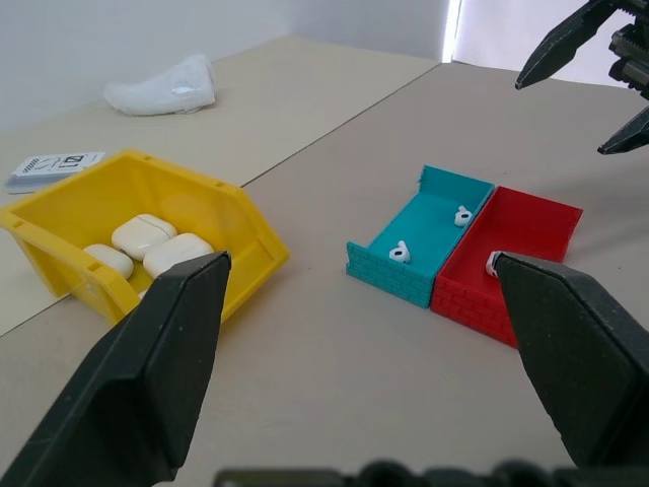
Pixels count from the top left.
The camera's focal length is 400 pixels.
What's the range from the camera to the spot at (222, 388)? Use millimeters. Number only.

250

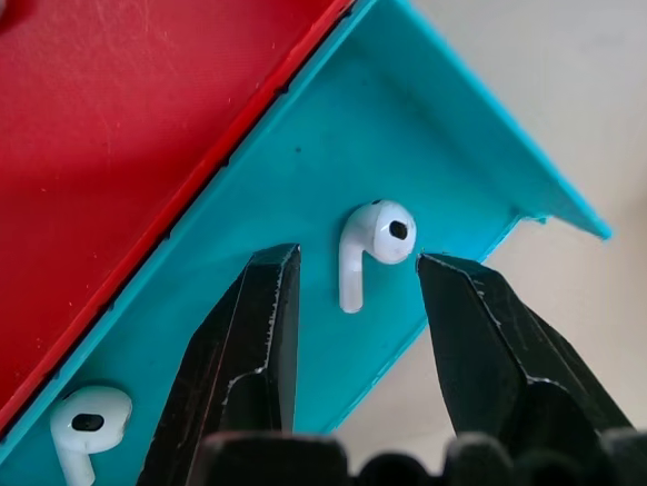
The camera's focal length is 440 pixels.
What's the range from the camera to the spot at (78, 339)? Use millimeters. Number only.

85

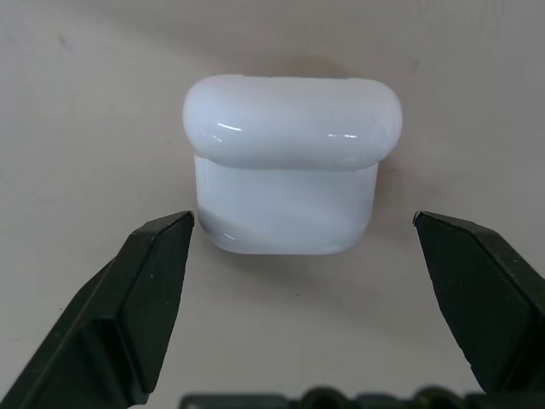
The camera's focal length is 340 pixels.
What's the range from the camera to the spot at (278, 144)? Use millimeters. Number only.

75

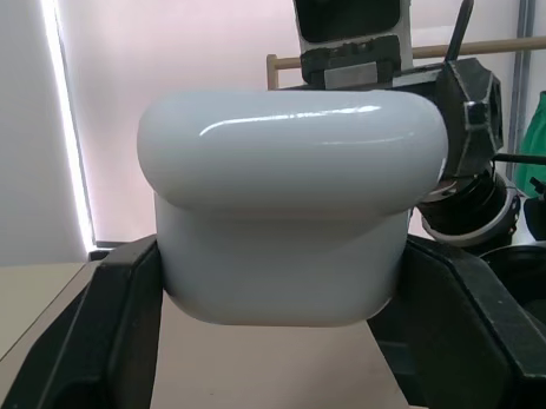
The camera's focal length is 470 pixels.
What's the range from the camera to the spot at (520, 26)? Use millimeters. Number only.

1132

